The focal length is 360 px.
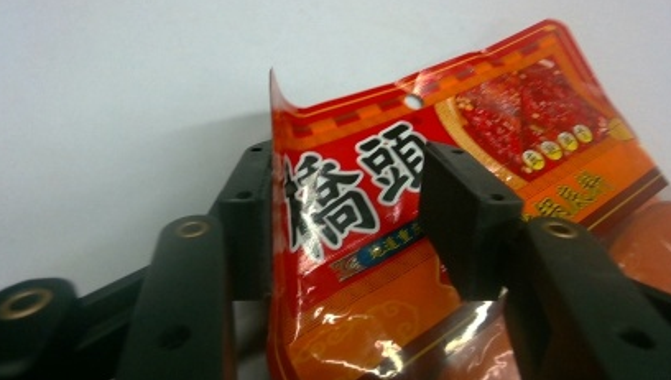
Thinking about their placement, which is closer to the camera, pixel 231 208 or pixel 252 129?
pixel 231 208

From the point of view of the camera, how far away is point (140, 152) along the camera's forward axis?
0.102m

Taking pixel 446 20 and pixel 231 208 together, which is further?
pixel 446 20

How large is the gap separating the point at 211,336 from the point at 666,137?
0.236 metres

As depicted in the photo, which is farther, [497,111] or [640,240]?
[497,111]

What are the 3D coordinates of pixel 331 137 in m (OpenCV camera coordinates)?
(-0.001, -0.017, 0.118)

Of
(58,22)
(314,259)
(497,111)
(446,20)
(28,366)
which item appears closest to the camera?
(28,366)

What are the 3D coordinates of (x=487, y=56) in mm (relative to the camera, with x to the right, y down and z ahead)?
(68, -60, 160)

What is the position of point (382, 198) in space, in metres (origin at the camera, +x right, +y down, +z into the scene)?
(0.014, 0.003, 0.111)

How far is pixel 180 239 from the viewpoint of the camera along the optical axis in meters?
0.068

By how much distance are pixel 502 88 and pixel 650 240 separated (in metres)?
0.077

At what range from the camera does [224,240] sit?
7.0 centimetres

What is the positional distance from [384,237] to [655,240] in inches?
3.31

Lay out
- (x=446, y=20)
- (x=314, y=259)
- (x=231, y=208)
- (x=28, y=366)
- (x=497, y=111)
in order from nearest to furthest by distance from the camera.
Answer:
(x=28, y=366) → (x=231, y=208) → (x=314, y=259) → (x=497, y=111) → (x=446, y=20)

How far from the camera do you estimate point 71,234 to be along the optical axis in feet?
0.286

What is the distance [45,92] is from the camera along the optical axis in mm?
102

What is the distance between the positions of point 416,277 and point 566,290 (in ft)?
0.147

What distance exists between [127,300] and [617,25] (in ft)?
0.978

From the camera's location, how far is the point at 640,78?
20.5cm

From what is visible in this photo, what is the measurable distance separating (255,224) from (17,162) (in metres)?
0.070

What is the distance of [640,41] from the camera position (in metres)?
0.225

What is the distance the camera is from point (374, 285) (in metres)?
0.099

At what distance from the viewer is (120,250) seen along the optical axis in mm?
89
